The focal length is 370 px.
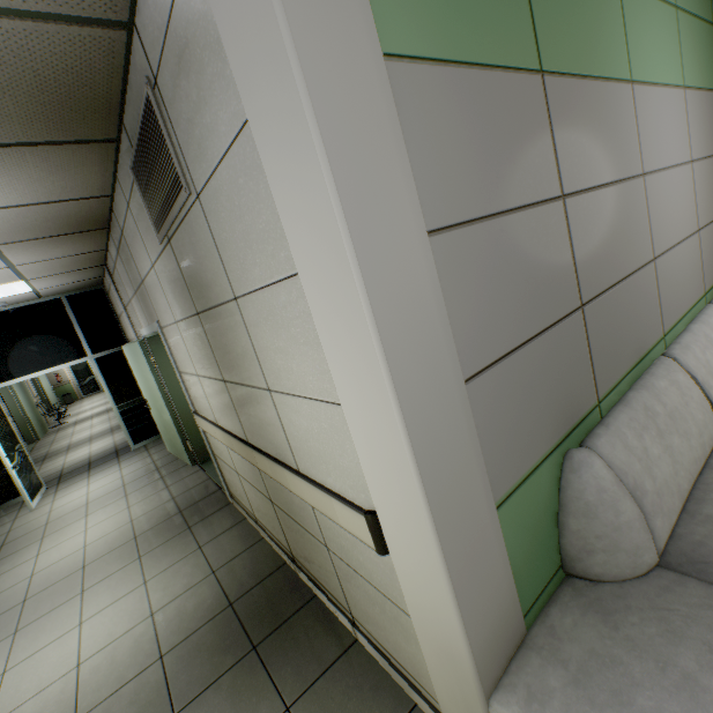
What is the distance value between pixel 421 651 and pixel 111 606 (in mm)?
2971

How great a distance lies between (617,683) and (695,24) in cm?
417

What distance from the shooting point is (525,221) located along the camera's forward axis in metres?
1.46

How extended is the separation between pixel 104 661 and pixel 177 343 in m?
2.43

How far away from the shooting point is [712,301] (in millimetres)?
2730

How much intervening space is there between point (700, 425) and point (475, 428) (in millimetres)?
1538

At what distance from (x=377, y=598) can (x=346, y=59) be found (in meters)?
2.09

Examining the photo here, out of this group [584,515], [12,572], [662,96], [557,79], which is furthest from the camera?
[12,572]

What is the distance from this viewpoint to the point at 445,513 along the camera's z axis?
1.15 metres

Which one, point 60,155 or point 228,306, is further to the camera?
point 60,155

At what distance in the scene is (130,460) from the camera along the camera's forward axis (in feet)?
22.7

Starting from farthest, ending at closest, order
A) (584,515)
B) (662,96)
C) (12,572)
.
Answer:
(12,572)
(662,96)
(584,515)

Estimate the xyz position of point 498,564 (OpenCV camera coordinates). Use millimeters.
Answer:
(500, 734, 1313)

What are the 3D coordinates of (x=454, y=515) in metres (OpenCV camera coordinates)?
(0.31, 0.50, 1.18)

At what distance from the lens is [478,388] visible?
1292 mm

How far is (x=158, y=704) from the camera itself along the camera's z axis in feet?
7.20

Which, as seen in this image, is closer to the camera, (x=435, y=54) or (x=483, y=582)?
(x=435, y=54)

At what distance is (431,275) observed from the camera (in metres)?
1.11

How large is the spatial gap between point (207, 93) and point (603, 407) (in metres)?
2.20

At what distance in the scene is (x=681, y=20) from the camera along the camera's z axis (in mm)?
2559

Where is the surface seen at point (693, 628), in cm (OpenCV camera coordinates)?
(111, 89, 123)

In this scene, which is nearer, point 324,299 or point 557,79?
point 324,299

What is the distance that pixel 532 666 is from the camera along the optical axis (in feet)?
4.20
